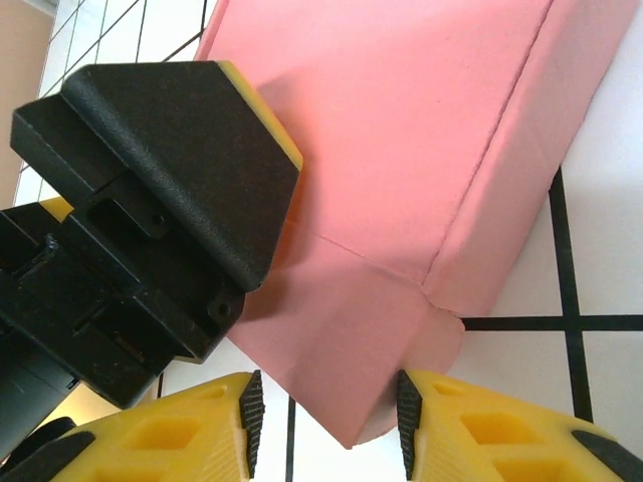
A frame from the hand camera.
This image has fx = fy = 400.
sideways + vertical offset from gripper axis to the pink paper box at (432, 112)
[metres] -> Right by 0.025 metres; up by 0.058 metres
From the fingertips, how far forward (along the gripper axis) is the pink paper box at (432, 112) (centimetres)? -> 3.2 centimetres
